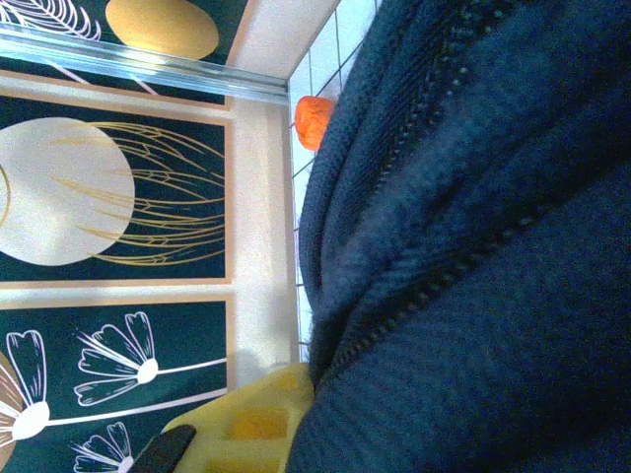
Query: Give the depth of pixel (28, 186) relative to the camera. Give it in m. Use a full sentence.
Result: Measured from the camera, pixel (28, 186) is 0.631 m away.
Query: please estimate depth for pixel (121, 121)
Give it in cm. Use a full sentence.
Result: Pixel (121, 121) sits 70.5 cm from the camera.
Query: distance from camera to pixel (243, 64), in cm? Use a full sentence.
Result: The camera is separated from pixel (243, 64) by 76.2 cm.
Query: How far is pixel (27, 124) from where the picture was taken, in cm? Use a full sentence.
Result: Pixel (27, 124) appears at a camera distance of 64.3 cm.
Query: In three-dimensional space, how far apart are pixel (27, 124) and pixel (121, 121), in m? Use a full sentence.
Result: The vector from pixel (27, 124) to pixel (121, 121) has a length of 0.144 m.
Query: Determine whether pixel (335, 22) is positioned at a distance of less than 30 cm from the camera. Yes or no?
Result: No.
